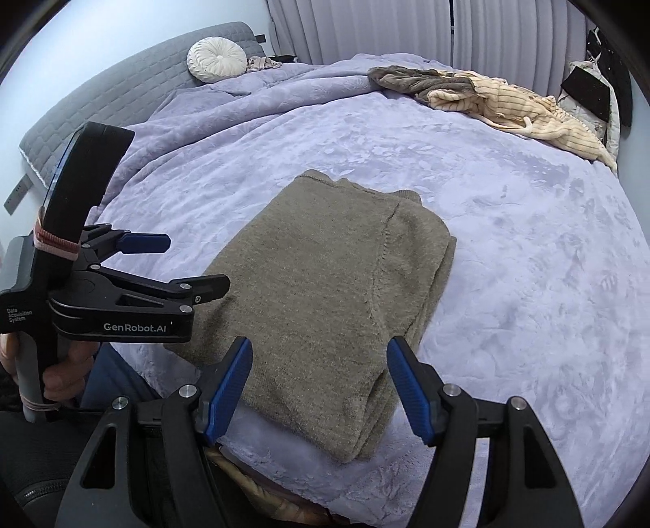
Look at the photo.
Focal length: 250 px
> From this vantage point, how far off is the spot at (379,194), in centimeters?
Close to 27.4 centimeters.
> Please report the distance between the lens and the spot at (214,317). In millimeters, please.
Close to 194 millimeters.
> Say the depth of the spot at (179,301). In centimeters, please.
I'd say 12.8 centimeters.
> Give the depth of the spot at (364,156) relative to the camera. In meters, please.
Maybe 0.387 meters.
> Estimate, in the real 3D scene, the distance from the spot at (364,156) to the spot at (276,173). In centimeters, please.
Estimated: 15.4 centimeters.
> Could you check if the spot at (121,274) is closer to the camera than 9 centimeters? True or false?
false
